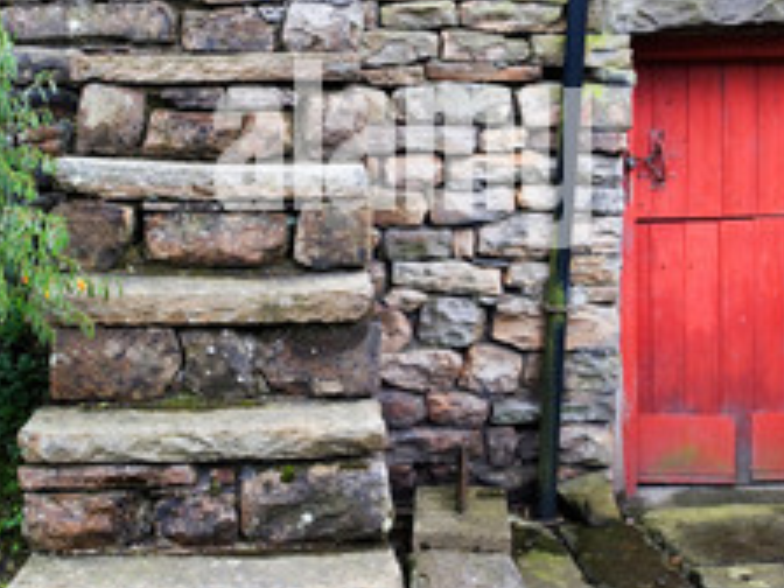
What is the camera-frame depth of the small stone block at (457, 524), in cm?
333.6
